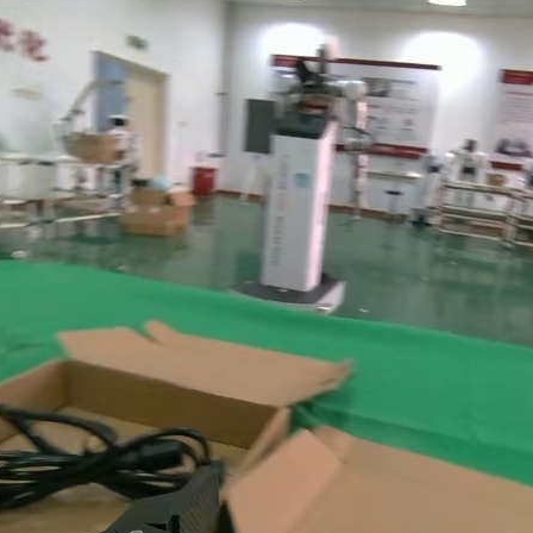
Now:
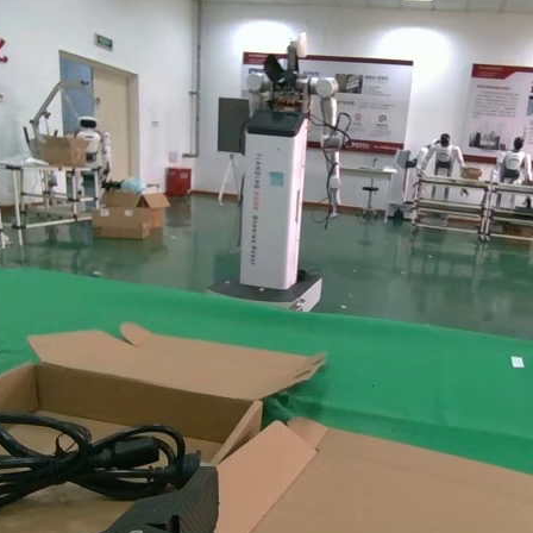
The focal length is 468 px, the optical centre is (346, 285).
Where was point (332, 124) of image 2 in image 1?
[358, 127]
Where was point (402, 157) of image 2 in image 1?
[427, 162]
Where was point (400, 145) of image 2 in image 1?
[425, 150]
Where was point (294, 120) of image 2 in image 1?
[320, 123]
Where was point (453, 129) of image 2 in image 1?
[480, 134]
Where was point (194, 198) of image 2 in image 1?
[219, 197]
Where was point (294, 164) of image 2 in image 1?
[319, 166]
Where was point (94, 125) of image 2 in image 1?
[125, 123]
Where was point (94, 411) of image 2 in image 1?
[120, 410]
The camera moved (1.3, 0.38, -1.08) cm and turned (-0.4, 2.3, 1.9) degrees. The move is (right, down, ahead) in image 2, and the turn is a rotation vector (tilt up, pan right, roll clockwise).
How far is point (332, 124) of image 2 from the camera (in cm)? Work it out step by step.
Same point in image 1: (358, 127)
Lens distortion: small
With the camera's turn undone = (358, 127) rotated by (0.4, -2.3, -1.9) degrees = (334, 123)
Parallax in x = 334 − 332 = 2 px, too small to triangulate
Estimated depth ≈ 266.1 cm
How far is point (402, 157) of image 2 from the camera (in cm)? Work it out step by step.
Same point in image 1: (427, 162)
Lens distortion: small
With the camera's turn undone = (427, 162) rotated by (0.4, -2.3, -1.9) degrees = (404, 157)
Parallax in x = 404 − 402 = 2 px, too small to triangulate
Estimated depth ≈ 628.7 cm
